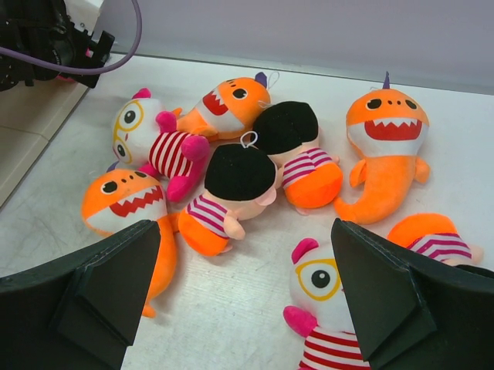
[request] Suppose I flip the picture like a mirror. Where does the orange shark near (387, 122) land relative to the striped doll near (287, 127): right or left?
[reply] left
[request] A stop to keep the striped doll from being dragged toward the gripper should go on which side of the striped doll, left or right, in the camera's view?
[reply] left
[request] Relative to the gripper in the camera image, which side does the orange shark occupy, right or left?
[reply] right
